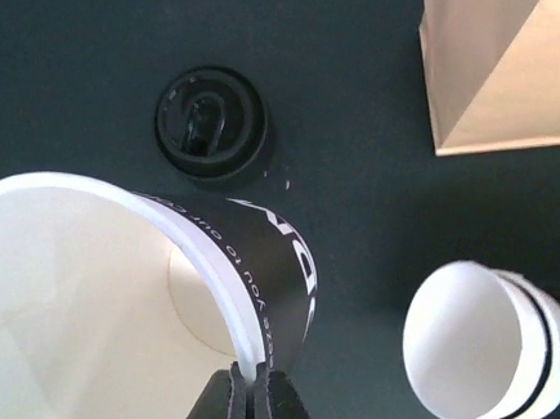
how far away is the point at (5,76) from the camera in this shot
It's roughly 46.3 centimeters from the lens.
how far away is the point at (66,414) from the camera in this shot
It's roughly 14.2 centimeters from the lens.
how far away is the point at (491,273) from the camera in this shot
It's roughly 26.6 centimeters from the lens.
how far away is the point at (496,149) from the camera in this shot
It's roughly 40.0 centimeters from the lens.
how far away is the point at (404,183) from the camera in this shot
It's roughly 40.5 centimeters from the lens.
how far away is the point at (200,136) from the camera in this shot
It's roughly 36.7 centimeters from the lens.
